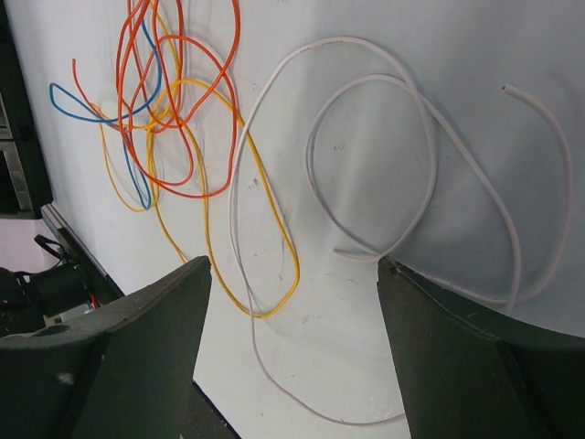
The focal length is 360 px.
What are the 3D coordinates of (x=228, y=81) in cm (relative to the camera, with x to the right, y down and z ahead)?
(-3.5, -7.2, 18.2)

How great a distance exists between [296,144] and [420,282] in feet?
0.283

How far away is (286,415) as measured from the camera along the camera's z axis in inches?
9.61

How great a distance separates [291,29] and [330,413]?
20.3 centimetres

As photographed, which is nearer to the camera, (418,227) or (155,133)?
(418,227)

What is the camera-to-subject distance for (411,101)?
12.2 centimetres

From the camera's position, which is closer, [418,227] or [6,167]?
[418,227]

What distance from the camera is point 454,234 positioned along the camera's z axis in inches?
4.93

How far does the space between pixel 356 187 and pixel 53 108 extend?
419mm

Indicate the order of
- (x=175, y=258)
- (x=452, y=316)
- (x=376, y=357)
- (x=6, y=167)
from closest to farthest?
(x=452, y=316) < (x=376, y=357) < (x=175, y=258) < (x=6, y=167)

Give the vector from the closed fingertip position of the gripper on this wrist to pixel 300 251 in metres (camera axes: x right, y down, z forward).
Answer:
(0.003, -0.002, 0.035)

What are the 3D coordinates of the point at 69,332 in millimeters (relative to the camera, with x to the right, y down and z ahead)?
(-46, 22, 71)

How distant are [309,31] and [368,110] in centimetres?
4.1

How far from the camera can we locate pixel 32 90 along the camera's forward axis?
0.445 meters

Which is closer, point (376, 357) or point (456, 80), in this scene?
point (456, 80)

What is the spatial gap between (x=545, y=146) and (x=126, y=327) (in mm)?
118

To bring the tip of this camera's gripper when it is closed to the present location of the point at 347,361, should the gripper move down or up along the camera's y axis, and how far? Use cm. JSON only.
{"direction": "down", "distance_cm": 5.5}

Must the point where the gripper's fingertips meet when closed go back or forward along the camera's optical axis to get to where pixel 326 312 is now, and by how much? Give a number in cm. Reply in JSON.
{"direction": "forward", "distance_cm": 3.4}

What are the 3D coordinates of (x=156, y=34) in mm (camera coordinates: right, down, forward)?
(-85, -114, 215)

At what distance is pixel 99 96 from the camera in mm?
308

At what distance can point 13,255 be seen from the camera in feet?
2.379

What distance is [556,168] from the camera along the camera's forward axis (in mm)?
99

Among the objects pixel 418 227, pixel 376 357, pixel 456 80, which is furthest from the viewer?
pixel 376 357

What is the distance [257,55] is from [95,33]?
0.192m

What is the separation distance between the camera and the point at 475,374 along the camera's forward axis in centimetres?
6.9

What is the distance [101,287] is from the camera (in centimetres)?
47.2

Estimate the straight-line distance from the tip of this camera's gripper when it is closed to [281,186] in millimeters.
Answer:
47
